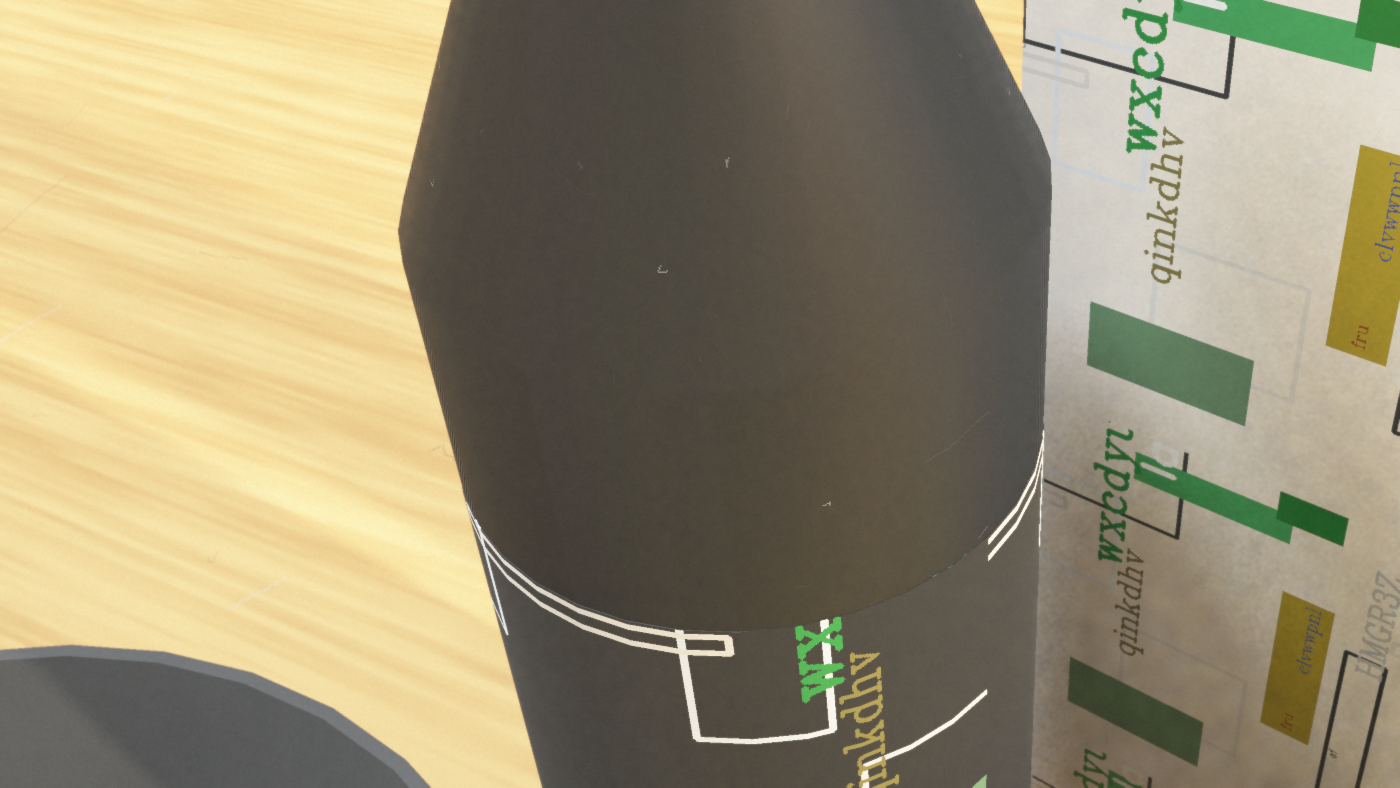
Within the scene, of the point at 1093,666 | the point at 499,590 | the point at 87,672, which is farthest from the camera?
the point at 87,672

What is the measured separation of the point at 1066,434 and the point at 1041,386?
66 mm

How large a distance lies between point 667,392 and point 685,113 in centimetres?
2.8

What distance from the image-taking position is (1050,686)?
0.308 m

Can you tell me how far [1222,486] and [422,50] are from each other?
43.3 cm

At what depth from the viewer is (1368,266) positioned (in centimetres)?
21.4

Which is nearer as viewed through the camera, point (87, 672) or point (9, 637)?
point (87, 672)

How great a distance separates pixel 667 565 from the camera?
0.615ft

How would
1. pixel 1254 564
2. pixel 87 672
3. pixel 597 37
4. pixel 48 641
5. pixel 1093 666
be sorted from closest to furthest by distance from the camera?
pixel 597 37 → pixel 1254 564 → pixel 1093 666 → pixel 87 672 → pixel 48 641

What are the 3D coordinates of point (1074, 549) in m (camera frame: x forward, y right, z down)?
(0.282, 0.062, 0.026)

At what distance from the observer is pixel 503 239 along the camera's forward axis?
0.173 meters

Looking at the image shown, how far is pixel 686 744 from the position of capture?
208 millimetres

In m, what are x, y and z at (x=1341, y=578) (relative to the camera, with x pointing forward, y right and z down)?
(0.247, 0.093, 0.027)

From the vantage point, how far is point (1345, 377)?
226 millimetres

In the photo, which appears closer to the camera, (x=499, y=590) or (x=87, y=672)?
(x=499, y=590)

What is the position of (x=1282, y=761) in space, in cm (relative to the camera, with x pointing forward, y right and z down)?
(27.8, 9.5, 6.0)

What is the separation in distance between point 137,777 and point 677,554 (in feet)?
0.678

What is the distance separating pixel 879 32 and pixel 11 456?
1.215 ft

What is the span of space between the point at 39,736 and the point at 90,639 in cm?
6.4

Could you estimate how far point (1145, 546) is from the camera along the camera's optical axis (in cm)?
27.0

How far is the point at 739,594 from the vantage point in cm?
18.9

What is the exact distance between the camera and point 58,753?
0.350 metres
